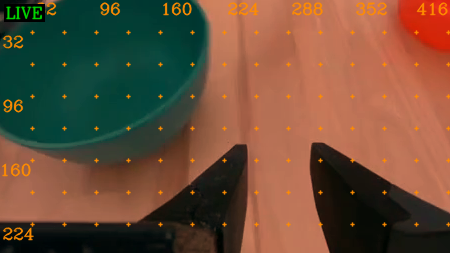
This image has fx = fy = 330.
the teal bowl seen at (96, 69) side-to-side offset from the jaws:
Left by 13.6 centimeters
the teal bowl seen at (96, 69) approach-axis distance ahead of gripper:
16.6 centimeters
